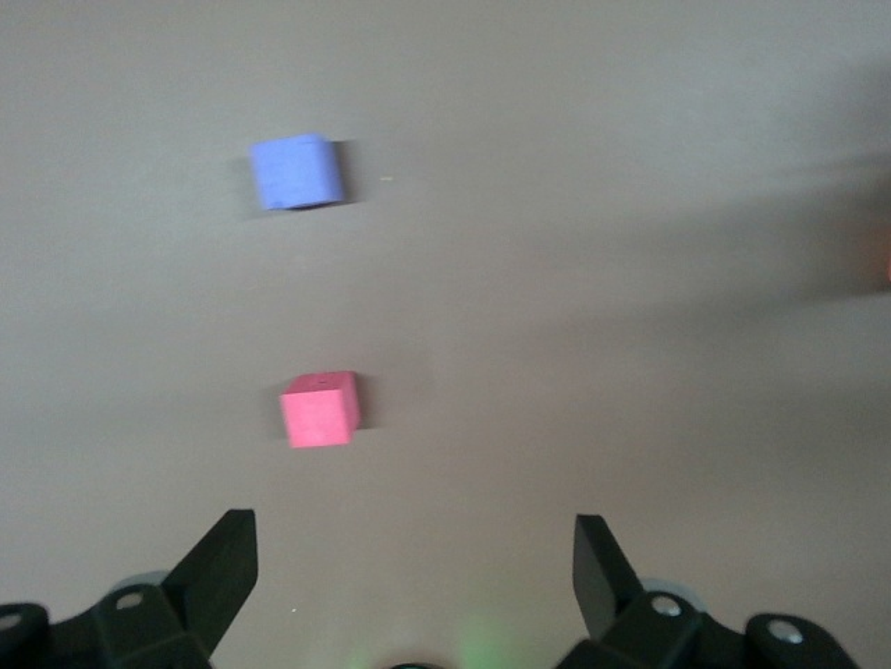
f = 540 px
Query: Which direction, right or left, would a camera pan that heads toward the purple cube at column 295, row 167?
Result: left
Query: From the camera's perspective, should a hand pushing the purple cube at column 295, row 167 sideways away from the gripper start on its right or left side?
Result: right
